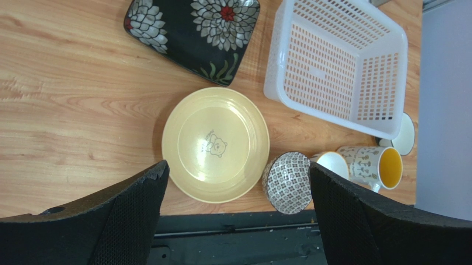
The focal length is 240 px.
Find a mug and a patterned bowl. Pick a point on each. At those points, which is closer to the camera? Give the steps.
Mug: pixel (374, 161), depth ≈ 47.7 cm
Patterned bowl: pixel (285, 179), depth ≈ 42.8 cm
Compare the depths: 42.8 < 47.7
Answer: patterned bowl
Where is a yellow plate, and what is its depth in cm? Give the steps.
Pixel: (215, 135)
Edge pixels: (197, 91), (234, 199)
Apparent span = √((234 - 197)² + (199 - 91)²) = 114 px
Actual span ≈ 20.8 cm
Depth = focal length × actual span / apparent span = 240 × 20.8 / 114 = 43.8 cm
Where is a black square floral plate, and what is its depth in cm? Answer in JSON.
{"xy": [197, 30], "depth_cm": 41.1}
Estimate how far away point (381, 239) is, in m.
0.072
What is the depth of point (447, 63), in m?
0.724
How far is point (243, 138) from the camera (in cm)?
46.4
